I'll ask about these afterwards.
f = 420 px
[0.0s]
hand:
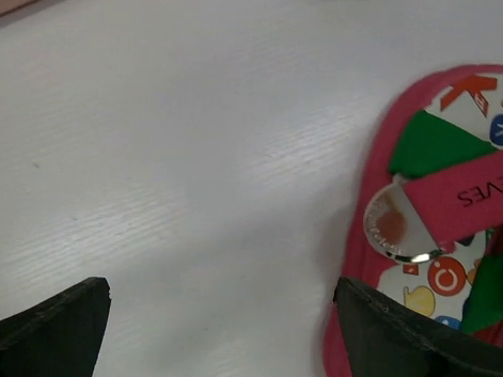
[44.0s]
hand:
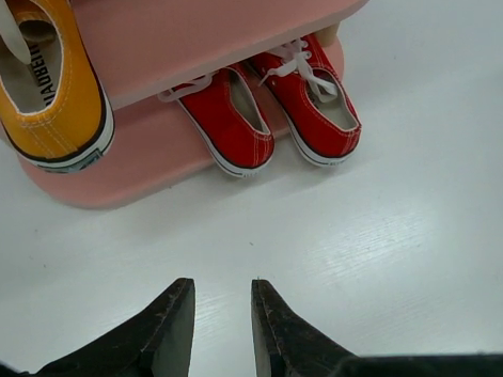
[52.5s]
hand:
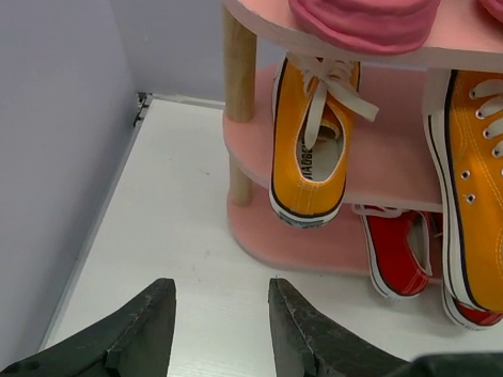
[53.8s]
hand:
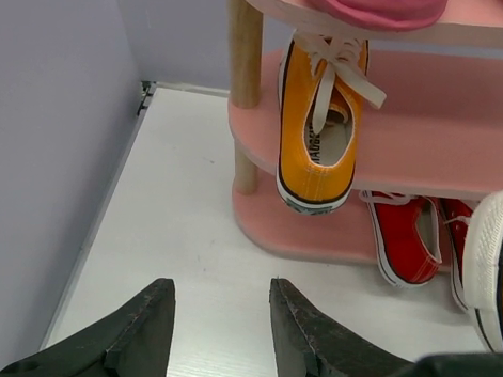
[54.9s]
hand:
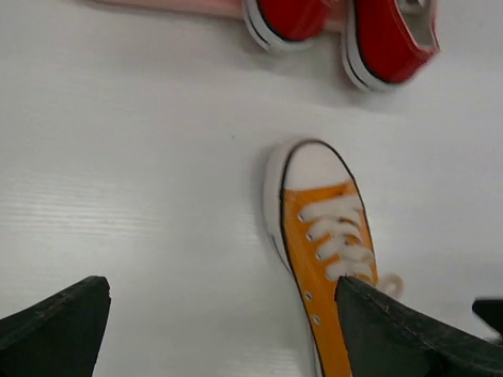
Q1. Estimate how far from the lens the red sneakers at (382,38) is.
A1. 13 in

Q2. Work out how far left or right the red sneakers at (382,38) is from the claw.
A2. 5 in right

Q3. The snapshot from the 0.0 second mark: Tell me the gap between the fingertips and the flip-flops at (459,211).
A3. 6 in

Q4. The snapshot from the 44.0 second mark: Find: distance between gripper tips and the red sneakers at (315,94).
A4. 13 in

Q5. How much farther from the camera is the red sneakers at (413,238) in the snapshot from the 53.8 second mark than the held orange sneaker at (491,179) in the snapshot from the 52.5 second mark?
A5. 7 in

